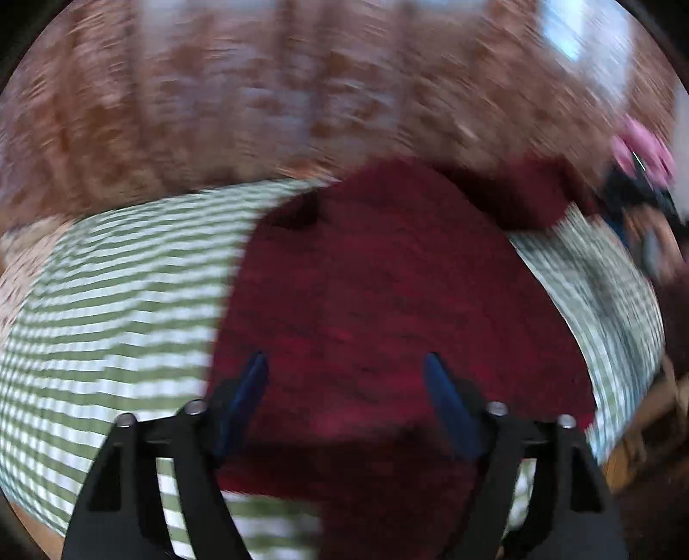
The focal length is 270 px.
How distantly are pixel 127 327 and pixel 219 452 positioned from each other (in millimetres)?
247

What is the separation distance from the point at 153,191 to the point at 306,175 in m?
0.319

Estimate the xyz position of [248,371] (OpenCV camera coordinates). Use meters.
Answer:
(-0.037, 0.032, 0.094)

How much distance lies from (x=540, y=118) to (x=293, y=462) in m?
0.815

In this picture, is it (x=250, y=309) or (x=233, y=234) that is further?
(x=233, y=234)

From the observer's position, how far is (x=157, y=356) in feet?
0.630

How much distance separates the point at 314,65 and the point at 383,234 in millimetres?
358

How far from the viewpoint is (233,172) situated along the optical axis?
44.8 cm

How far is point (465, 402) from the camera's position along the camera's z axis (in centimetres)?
7.5

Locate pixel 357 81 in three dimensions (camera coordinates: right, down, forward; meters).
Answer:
(0.024, -0.359, 0.357)

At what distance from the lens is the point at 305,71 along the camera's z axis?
0.341m

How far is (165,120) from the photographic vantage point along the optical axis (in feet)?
0.971

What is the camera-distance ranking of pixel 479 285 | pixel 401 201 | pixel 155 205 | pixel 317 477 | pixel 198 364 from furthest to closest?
pixel 155 205, pixel 401 201, pixel 479 285, pixel 198 364, pixel 317 477

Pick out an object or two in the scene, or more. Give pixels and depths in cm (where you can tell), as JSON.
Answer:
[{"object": "brown patterned curtain", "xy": [301, 94], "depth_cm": 36.2}, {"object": "green-checked cloth", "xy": [107, 309]}, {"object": "dark red knitted garment", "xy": [388, 302]}]

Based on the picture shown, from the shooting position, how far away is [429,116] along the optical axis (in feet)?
1.414

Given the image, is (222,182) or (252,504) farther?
(222,182)

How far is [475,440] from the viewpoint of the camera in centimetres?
6.1

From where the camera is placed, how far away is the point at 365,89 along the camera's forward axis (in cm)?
37.3
